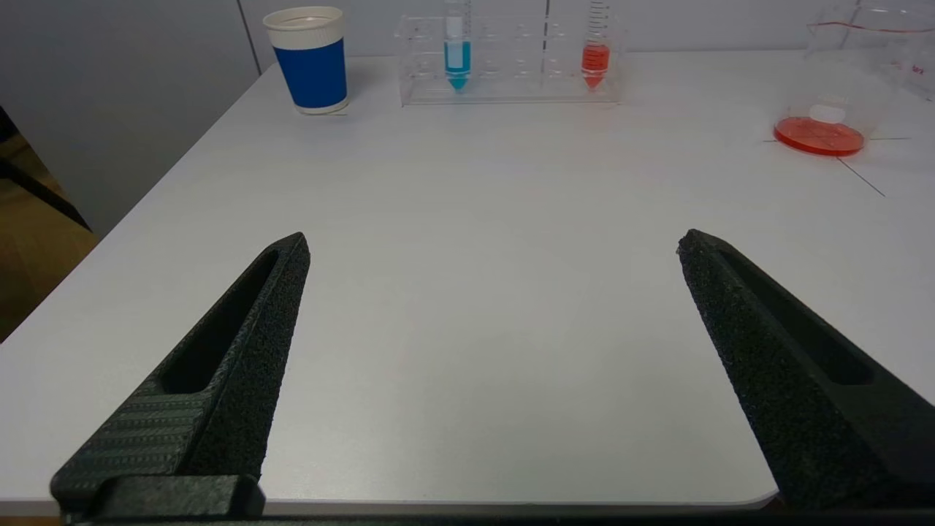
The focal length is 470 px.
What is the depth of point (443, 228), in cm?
35.5
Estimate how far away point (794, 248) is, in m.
0.330
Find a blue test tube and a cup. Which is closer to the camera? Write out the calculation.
Blue test tube: at (453, 70), depth ~ 51.5 cm
Cup: at (307, 28), depth ~ 44.4 cm
Comparison: 44.4 < 51.5
Closer to the camera: cup
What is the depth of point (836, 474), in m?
0.069
